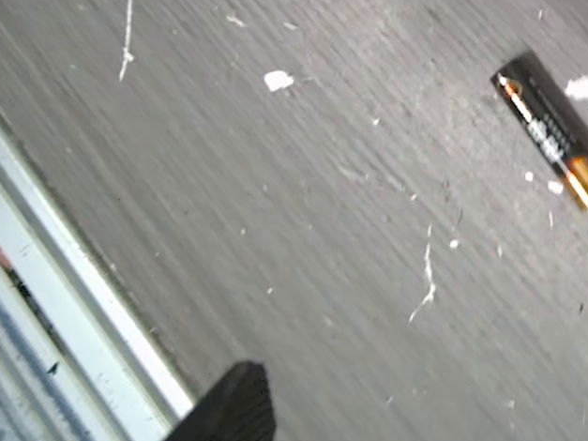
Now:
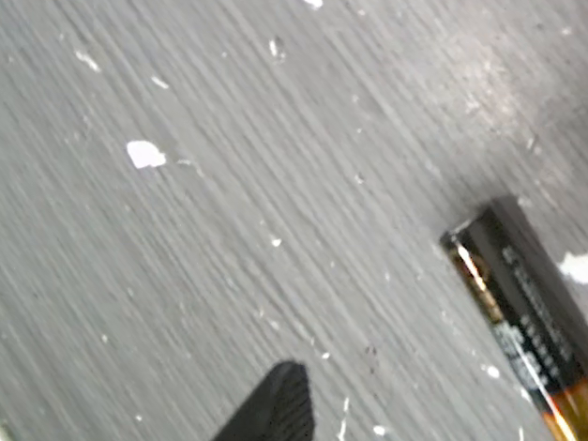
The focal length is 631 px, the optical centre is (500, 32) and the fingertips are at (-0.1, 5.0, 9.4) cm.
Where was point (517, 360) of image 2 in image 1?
[542, 145]
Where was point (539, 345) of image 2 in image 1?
[556, 131]
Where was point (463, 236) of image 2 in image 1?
[502, 72]
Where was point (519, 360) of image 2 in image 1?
[543, 145]
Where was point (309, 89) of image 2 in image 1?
[397, 9]
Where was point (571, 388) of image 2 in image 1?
[578, 158]
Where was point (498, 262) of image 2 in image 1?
[526, 86]
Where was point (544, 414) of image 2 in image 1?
[561, 178]
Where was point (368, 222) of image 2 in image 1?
[439, 92]
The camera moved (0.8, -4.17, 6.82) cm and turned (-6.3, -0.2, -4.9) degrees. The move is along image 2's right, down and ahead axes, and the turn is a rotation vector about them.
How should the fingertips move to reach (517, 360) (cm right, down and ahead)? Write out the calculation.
In image 1: (542, 145)
Lens distortion: small
Corrected for the turn = (542, 145) rotated by (6.3, 0.2, 4.9) degrees = (537, 78)
Parallax in y = 78 - 360 = -282 px
Pixels from centre = 78 - 32 = 46 px
Depth = (focal length × move down - pixels from centre × move ahead) / parallax = (631 × (-4.17) - 46 × 6.82) / (-282) = (-2631.27 - 313.72) / (-282) = -2944.99 / (-282) = 10.4 cm
Right of the camera ≈ 0.3 cm
Down from the camera ≈ 5.1 cm
From the fingertips = (right, down, depth) - fingertips = (0.3, 5.1, 10.4) - (-0.1, 5.0, 9.4) = (0.4, 0.1, 1.0) cm
Between the fingers? maybe
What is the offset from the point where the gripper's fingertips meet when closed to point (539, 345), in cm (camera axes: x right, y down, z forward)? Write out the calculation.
In image 1: (556, 131)
Lens distortion: small
Corrected for the turn = (556, 131) rotated by (6.3, 0.2, 4.9) degrees = (552, 65)
Parallax in y = 65 - 345 = -280 px
Pixels from centre = 65 - 32 = 33 px
Depth = (focal length × move down - pixels from centre × move ahead) / parallax = (631 × (-4.17) - 33 × 6.82) / (-280) = (-2631.27 - 225.06) / (-280) = -2856.33 / (-280) = 10.2 cm
Right of the camera ≈ 0.6 cm
Down from the camera ≈ 4.7 cm
From the fingertips = (right, down, depth) - fingertips = (0.6, 4.7, 10.2) - (-0.1, 5.0, 9.4) = (0.7, -0.3, 0.8) cm
Between the fingers? maybe
